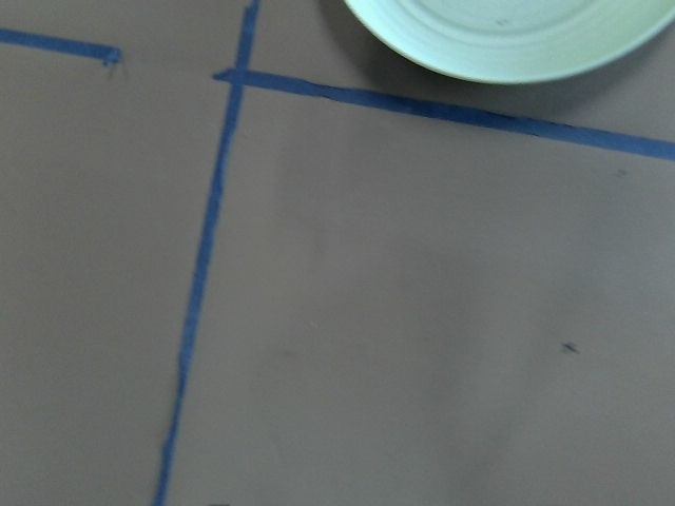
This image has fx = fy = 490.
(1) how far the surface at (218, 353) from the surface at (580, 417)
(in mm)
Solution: About 236 millimeters.
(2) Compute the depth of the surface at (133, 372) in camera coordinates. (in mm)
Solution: About 348 millimeters.
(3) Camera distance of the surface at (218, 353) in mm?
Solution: About 336 millimeters.
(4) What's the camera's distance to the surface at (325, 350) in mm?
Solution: About 323 millimeters.
